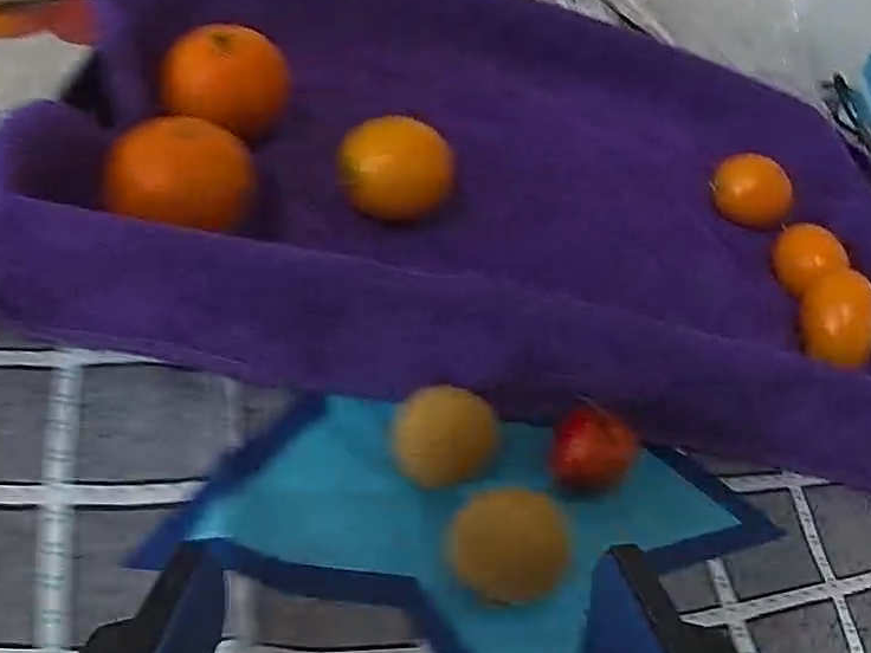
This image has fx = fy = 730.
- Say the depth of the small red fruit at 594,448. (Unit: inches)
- 6.9 in
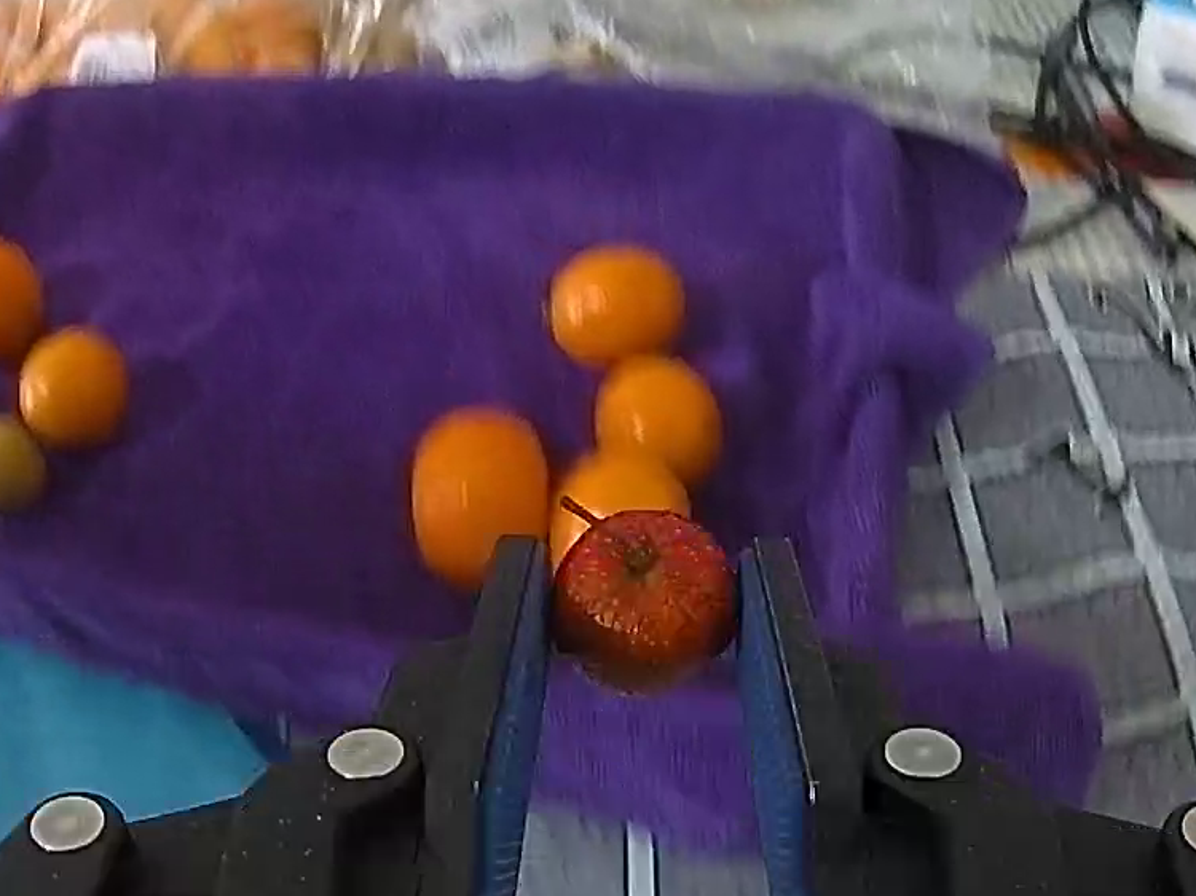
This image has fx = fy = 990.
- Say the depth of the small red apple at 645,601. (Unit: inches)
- 4.2 in
